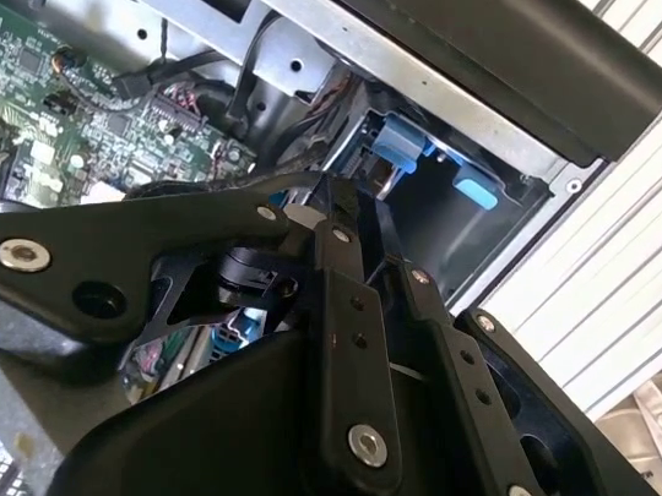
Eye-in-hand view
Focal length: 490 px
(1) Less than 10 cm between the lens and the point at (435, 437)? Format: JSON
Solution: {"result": true}
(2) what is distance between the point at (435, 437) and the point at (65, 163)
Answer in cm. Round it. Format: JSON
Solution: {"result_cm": 32}
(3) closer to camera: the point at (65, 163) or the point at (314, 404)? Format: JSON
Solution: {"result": "point at (314, 404)"}
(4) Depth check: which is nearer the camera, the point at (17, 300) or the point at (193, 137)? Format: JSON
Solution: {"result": "point at (17, 300)"}
